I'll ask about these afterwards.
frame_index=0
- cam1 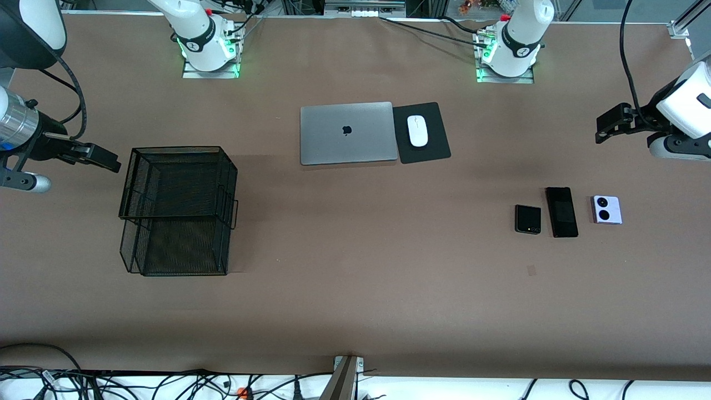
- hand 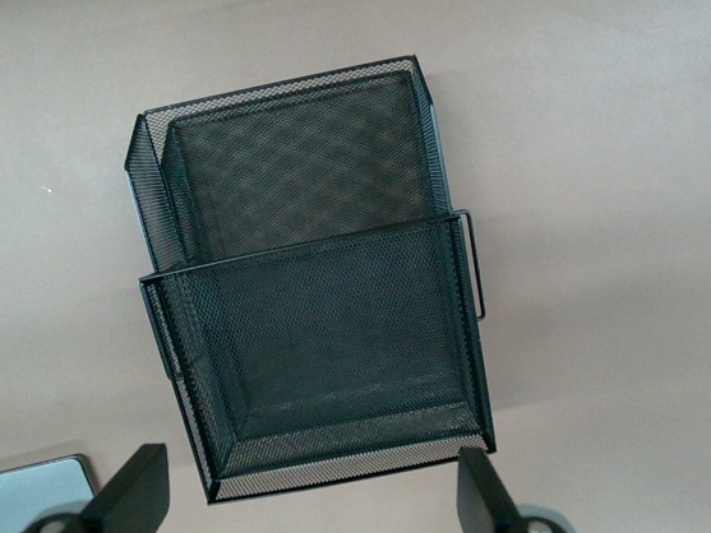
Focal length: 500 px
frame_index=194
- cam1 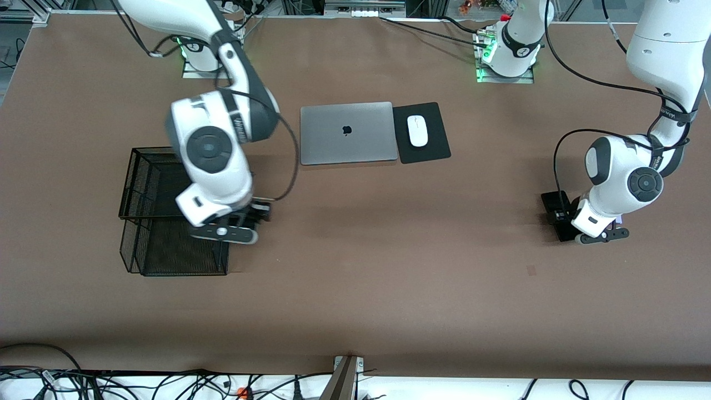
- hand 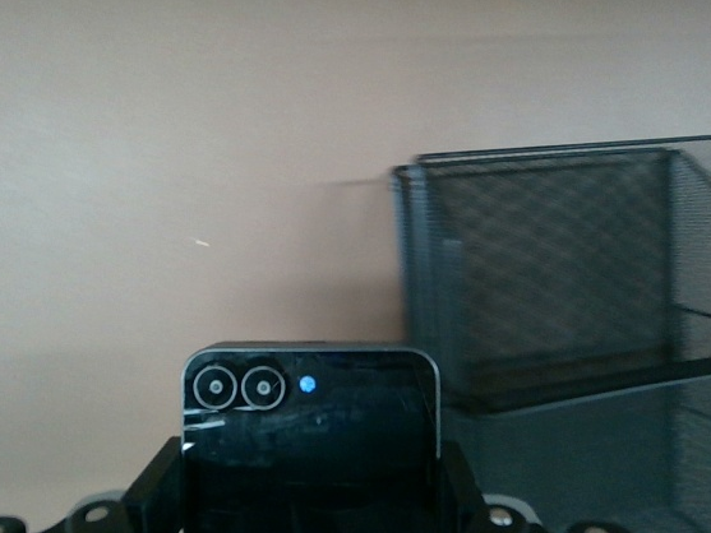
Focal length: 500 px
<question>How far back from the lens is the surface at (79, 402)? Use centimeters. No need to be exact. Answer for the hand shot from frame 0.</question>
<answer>55 centimetres</answer>
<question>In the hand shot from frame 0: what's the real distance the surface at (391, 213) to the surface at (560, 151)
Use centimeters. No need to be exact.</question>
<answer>18 centimetres</answer>
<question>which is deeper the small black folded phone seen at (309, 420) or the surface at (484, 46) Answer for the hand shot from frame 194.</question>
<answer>the surface at (484, 46)</answer>
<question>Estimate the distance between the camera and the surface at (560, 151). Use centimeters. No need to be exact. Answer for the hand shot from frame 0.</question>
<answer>51 centimetres</answer>
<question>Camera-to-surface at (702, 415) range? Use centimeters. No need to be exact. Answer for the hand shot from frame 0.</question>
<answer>56 centimetres</answer>
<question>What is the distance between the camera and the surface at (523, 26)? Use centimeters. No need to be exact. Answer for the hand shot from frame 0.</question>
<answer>49 centimetres</answer>
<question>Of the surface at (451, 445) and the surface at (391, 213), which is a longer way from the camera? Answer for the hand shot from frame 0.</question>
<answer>the surface at (391, 213)</answer>
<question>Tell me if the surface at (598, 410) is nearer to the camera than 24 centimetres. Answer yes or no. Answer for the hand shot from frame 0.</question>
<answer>no</answer>
